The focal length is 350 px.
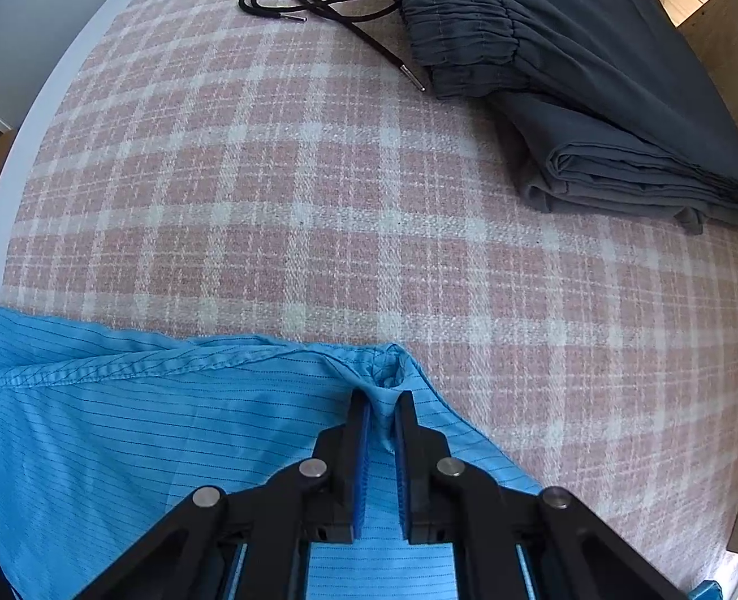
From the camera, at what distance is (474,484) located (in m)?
0.064

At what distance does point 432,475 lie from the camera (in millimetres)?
71

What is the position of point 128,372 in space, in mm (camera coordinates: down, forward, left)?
(29, 116, 99)

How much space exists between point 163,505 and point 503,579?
0.125m

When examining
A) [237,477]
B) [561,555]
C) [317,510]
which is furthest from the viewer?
[237,477]

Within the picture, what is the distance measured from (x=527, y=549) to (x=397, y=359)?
0.279 feet

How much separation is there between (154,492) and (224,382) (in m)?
0.056

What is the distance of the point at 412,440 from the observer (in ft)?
0.280

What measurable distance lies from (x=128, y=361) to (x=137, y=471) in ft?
0.147

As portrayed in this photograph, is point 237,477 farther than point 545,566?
Yes

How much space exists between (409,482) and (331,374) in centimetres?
5.8

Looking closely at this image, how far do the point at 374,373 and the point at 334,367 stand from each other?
0.053 feet

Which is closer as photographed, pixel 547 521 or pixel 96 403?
pixel 547 521

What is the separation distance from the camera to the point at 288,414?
0.387 feet

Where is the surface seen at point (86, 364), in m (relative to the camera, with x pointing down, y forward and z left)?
(0.027, 0.114, 0.125)

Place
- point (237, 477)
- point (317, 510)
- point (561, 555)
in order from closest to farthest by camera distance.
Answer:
point (561, 555), point (317, 510), point (237, 477)

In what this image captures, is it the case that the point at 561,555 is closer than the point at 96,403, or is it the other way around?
the point at 561,555

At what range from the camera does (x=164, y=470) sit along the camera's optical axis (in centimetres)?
10.6

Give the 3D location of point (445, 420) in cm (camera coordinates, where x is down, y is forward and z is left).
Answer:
(4.7, 12.9, -3.0)

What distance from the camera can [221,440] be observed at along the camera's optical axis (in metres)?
0.112

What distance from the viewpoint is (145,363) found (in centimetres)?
11.8

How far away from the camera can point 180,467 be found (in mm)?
107

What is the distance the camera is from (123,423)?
0.110m
